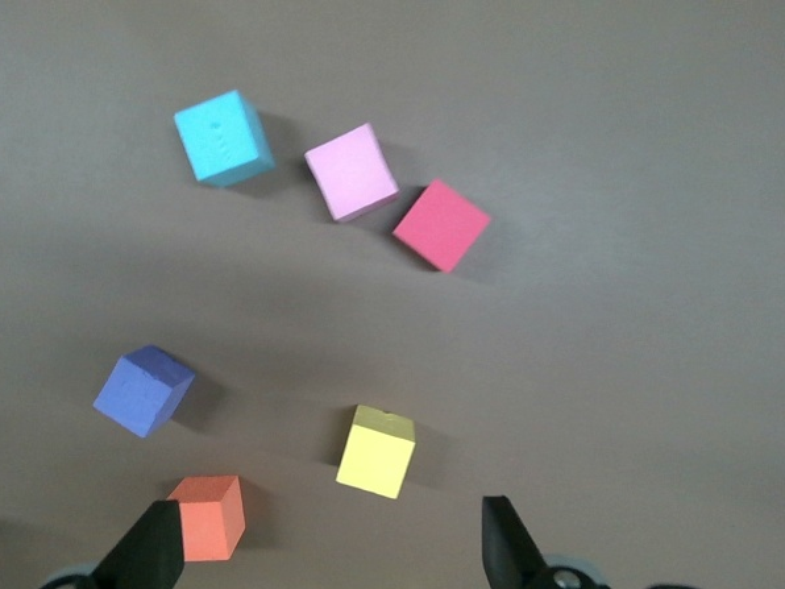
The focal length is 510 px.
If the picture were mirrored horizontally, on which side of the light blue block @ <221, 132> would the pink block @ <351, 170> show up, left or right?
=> Left
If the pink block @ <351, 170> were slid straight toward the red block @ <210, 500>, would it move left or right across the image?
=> Left
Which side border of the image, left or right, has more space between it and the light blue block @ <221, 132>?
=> Right
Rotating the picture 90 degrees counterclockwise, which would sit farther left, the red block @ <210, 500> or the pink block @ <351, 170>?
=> The pink block
